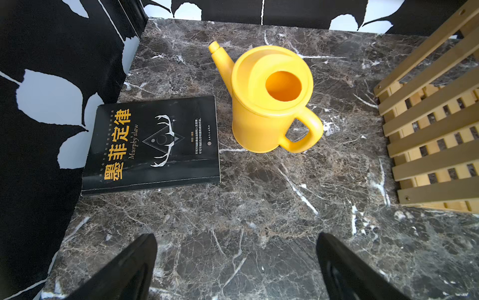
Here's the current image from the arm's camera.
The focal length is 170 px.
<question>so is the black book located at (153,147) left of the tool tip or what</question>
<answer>yes</answer>
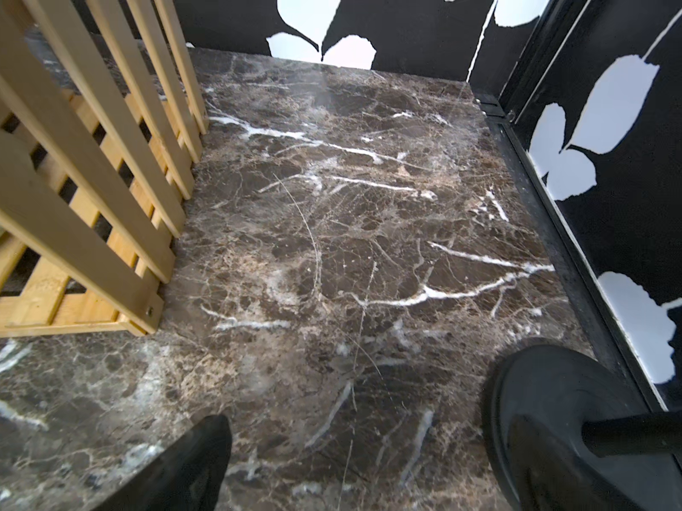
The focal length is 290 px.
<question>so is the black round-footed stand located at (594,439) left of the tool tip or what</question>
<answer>no</answer>
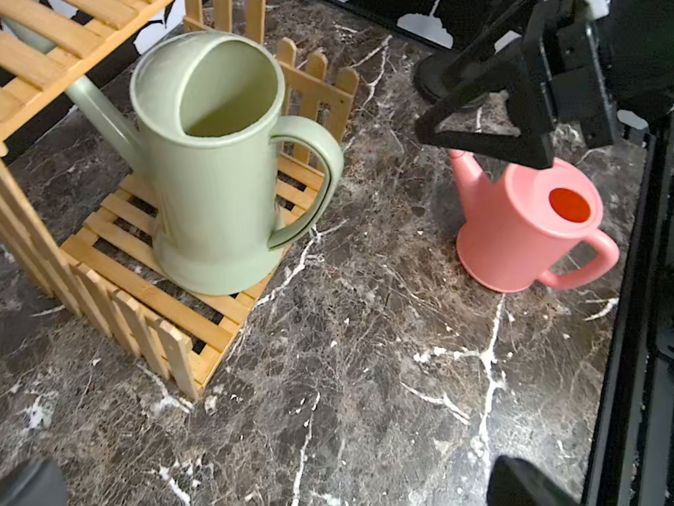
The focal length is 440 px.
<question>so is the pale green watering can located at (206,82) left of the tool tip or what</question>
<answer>yes</answer>
